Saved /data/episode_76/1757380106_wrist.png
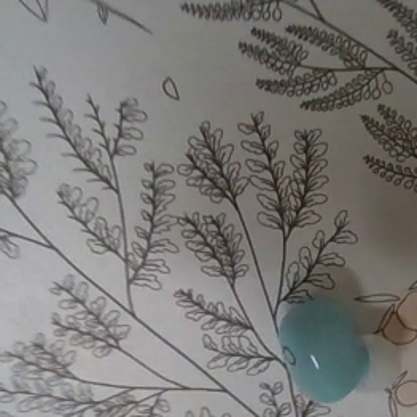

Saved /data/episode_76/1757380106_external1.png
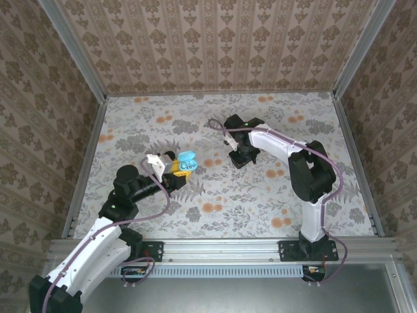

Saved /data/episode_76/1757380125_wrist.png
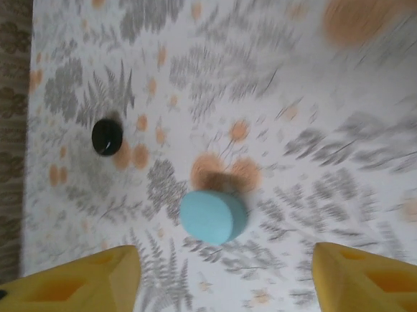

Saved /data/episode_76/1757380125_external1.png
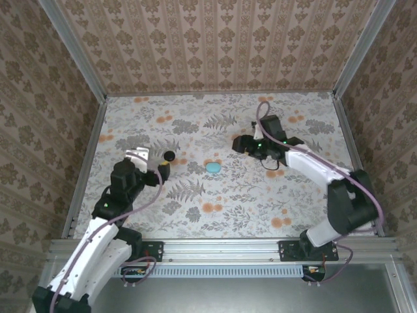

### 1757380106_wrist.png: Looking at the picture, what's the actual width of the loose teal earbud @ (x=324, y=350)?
In reality, the loose teal earbud @ (x=324, y=350) is 1.6 cm wide.

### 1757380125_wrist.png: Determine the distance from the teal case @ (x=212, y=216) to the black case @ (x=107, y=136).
The teal case @ (x=212, y=216) and the black case @ (x=107, y=136) sit about 19.0 cm from each other.

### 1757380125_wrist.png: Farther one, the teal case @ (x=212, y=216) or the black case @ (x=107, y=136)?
Between the teal case @ (x=212, y=216) and the black case @ (x=107, y=136), the more distant from the lens is the black case.

